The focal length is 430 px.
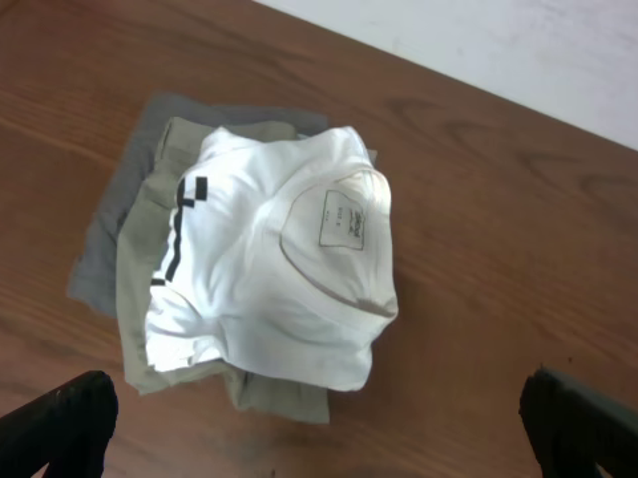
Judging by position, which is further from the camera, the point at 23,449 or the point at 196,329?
the point at 196,329

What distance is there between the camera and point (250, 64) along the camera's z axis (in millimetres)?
592

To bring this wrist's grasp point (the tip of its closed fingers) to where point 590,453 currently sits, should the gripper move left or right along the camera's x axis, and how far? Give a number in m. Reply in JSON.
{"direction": "right", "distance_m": 0.048}

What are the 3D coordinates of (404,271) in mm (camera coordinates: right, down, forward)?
(98, 37, 493)

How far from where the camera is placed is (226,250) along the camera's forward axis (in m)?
0.37

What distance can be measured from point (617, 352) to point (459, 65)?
432 millimetres

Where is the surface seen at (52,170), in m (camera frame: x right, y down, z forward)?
(-0.295, -0.076, 0.475)

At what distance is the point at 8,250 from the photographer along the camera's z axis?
1.409 feet

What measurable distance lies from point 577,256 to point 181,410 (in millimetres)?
496

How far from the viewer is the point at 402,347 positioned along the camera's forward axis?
1.489 feet

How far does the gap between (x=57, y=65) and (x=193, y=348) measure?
42.7 cm

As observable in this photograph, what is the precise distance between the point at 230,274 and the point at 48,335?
0.19 m

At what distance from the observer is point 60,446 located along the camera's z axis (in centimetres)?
7.6

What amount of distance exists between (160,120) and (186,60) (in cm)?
12.5

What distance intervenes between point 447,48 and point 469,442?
1.678 ft

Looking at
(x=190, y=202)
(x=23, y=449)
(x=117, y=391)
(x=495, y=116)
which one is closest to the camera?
(x=23, y=449)

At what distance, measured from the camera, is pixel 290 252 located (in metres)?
0.38

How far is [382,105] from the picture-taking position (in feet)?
1.96

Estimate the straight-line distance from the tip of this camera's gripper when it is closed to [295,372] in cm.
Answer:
27.0

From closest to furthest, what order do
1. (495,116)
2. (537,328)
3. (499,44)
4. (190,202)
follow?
(190,202) < (537,328) < (499,44) < (495,116)

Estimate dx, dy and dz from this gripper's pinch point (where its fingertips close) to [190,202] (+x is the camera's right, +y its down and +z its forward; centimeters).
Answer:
(-10.2, -6.3, 25.0)

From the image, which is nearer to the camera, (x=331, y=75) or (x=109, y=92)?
(x=109, y=92)

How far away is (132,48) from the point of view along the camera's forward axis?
22.46 inches

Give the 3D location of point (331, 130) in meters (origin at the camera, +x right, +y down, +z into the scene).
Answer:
(0.013, -0.112, 0.446)

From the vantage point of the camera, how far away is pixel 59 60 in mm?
542

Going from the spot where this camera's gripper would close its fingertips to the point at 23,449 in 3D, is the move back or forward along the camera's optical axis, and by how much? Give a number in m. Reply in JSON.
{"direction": "back", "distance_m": 0.029}
